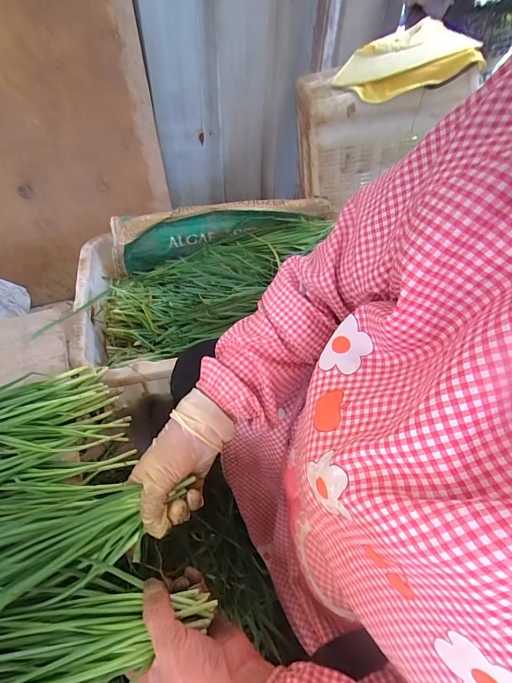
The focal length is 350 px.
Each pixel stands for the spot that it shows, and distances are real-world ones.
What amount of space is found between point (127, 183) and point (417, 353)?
1.122m

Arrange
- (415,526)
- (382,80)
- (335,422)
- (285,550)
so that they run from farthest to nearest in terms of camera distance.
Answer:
(382,80), (285,550), (335,422), (415,526)

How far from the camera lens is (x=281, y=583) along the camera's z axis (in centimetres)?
42.5

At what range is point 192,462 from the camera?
336 millimetres

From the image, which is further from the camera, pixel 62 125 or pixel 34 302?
pixel 34 302

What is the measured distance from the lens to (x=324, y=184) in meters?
0.897

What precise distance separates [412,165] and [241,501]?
46.3cm

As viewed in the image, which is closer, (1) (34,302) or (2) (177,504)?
(2) (177,504)

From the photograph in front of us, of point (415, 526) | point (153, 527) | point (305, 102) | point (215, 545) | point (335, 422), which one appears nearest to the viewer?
point (415, 526)

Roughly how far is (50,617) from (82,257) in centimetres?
66.0

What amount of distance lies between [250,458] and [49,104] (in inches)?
40.71

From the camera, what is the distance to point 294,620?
38.7cm

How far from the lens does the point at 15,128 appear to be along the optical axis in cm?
91.7

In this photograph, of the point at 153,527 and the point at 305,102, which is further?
the point at 305,102

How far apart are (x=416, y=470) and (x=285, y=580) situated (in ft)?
1.066

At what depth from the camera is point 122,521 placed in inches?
12.26

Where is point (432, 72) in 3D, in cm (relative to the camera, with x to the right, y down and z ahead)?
(36.1, -54.9, 71.5)

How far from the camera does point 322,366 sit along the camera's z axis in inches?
11.17

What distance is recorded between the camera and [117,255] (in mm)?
821

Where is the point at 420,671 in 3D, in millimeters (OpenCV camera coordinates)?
(96, 193, 205)

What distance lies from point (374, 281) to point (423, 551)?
18.5 cm

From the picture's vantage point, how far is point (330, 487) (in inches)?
8.42

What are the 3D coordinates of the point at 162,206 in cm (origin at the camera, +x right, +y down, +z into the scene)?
(-31.6, -45.5, 118.0)
